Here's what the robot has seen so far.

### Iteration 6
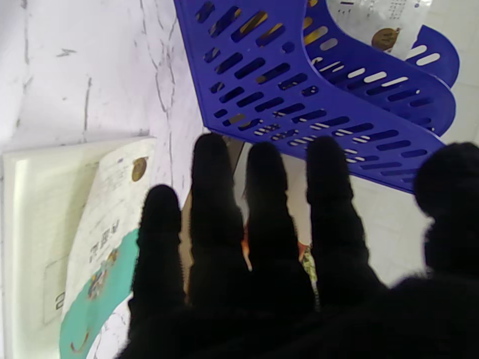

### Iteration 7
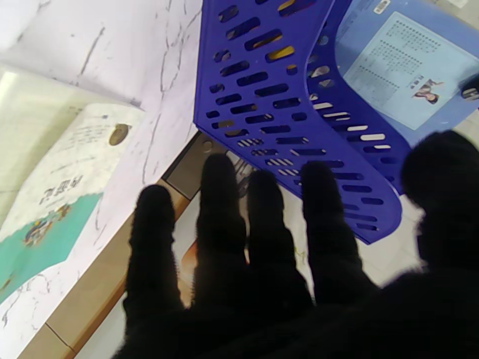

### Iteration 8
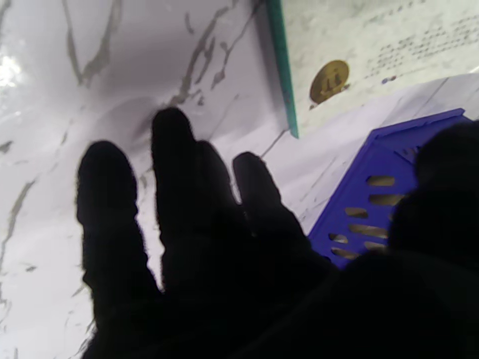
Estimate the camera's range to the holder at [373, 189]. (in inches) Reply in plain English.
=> Roughly 10 inches from the viewpoint.
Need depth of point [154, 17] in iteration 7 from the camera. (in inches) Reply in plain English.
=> About 10 inches.
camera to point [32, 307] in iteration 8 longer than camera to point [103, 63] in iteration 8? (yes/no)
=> Yes.
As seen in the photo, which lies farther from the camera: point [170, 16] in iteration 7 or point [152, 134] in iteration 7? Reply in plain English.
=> Point [152, 134] in iteration 7, I'd say.
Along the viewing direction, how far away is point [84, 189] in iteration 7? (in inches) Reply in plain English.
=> I'd say 12 inches.
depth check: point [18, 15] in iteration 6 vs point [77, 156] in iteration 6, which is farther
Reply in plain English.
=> Point [77, 156] in iteration 6, I'd say.
